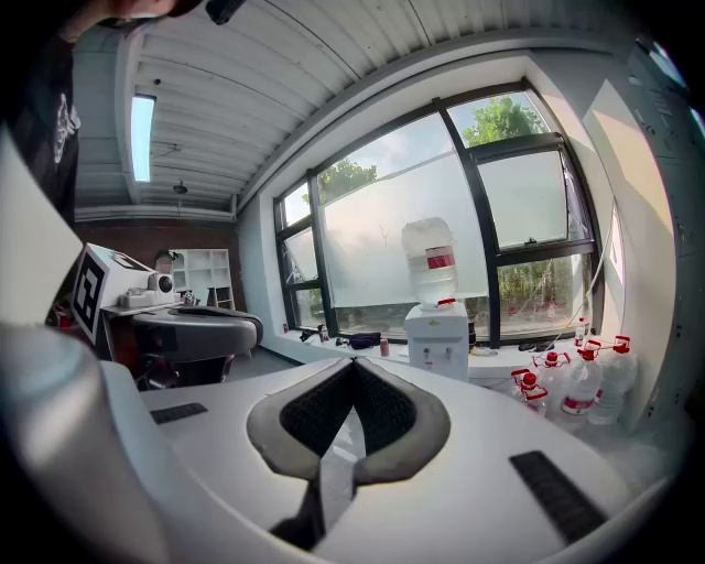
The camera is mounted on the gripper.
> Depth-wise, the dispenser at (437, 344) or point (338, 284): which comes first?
the dispenser at (437, 344)
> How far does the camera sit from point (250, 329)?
0.11 m
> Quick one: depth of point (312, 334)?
2.11 m
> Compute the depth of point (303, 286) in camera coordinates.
2.30 m
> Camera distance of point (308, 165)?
1.96 m
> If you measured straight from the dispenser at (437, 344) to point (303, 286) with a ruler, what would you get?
1.93 m
